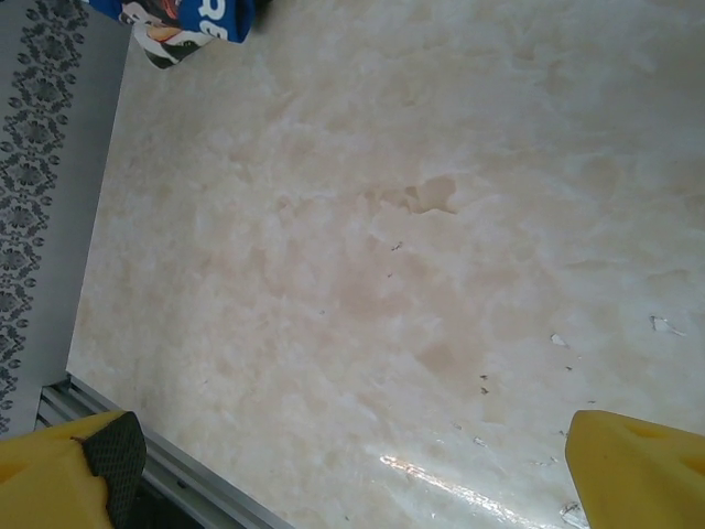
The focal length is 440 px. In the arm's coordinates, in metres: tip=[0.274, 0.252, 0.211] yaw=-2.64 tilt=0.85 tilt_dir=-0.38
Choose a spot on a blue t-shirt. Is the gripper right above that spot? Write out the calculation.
Blue t-shirt: pixel (224, 19)
Where the gripper would land: (553, 375)
Error right in the picture ≈ -0.240 m
Error up in the picture ≈ 0.309 m
Picture right, in the arm's axes = (cos(yaw), sin(yaw)) = (cos(-2.64), sin(-2.64)) = (-0.877, -0.481)
Picture up, in the arm's axes = (-sin(yaw), cos(yaw)) = (0.481, -0.877)
Move = error right * picture right + error up * picture up = -0.240 * (-0.877, -0.481) + 0.309 * (0.481, -0.877) = (0.359, -0.156) m
Target = tip + move = (0.274, 0.252) + (0.359, -0.156) = (0.633, 0.096) m
Length of the move = sqrt(0.359^2 + (-0.156)^2) = 0.391 m
Lined up (within 0.02 m)? 0.391 >= 0.02, so no
